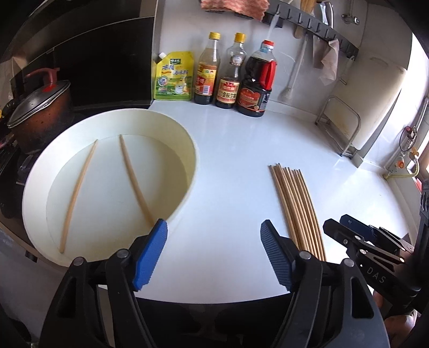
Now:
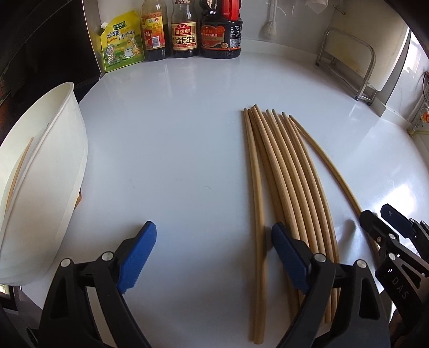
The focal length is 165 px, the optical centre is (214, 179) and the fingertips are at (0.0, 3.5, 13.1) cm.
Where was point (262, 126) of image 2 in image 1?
[284, 178]
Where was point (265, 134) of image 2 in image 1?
[286, 184]
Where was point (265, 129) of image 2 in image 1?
[285, 180]
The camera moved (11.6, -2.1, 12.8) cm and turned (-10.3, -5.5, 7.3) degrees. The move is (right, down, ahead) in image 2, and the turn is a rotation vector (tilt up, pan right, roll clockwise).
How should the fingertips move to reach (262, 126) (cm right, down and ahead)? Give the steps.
Match in image 1: (284, 178)
Lens distortion: too large to triangulate
Depth by eye ≈ 16.7 cm
Right of the camera ≈ 5.2 cm
Down from the camera ≈ -5.8 cm
From the fingertips = (right, down, depth) − fingertips = (5.2, -5.8, 16.7) − (0.0, 3.5, 13.1) = (5.2, -9.3, 3.6) cm
Would the fingertips close on that exact spot? no
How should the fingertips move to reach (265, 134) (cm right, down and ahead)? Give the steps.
Match in image 1: (286, 184)
Lens distortion: too large to triangulate
Depth by eye ≈ 16.1 cm
Right of the camera ≈ 5.4 cm
Down from the camera ≈ -4.7 cm
From the fingertips = (right, down, depth) − fingertips = (5.4, -4.7, 16.1) − (0.0, 3.5, 13.1) = (5.4, -8.2, 3.0) cm
Would the fingertips close on that exact spot? no
